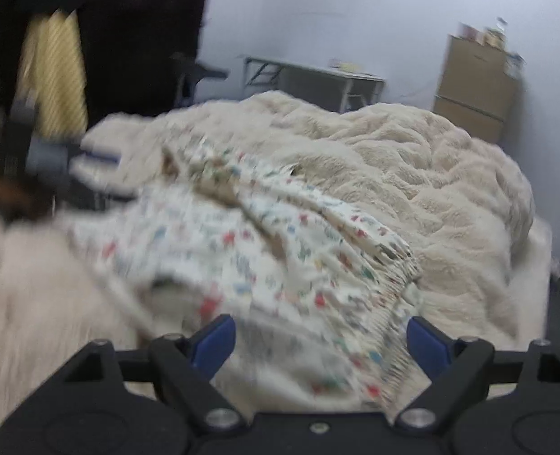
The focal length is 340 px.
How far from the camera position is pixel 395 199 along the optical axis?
0.503 metres

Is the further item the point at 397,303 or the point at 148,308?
the point at 397,303

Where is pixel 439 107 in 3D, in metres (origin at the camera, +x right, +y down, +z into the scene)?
(0.781, -0.617, 1.459)

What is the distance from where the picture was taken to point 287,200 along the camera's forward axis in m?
0.348

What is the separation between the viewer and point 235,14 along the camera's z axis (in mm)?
2418

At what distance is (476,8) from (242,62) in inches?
73.44

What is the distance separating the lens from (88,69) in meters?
1.685

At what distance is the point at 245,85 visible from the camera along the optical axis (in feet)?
8.096

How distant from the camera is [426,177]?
1.941 feet

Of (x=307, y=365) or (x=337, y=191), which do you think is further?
(x=337, y=191)

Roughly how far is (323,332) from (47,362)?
15.7 centimetres

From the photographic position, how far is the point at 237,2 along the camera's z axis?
236.6 centimetres

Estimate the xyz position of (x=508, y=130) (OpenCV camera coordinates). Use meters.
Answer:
(1.295, -0.589, 1.537)

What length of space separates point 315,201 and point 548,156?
1.842 m

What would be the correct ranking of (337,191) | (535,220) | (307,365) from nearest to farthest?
(307,365) < (337,191) < (535,220)

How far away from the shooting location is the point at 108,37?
66.60 inches

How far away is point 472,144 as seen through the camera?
733mm

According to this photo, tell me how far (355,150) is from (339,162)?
0.106 metres

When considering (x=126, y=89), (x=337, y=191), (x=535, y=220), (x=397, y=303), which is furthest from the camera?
(x=126, y=89)

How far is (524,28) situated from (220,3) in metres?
2.216

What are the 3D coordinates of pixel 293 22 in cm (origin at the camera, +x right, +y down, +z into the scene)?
(6.1, -170.5, 240.8)

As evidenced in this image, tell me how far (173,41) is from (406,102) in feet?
5.538

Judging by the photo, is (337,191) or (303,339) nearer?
(303,339)
